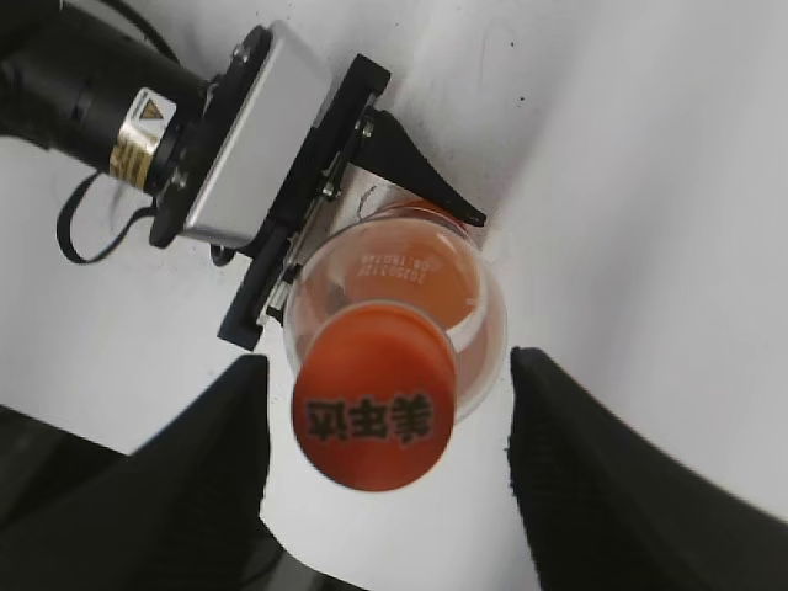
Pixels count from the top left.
Straight-line distance, gripper fingertips to the orange cap located at [372, 411]? Answer: around 2.0 cm
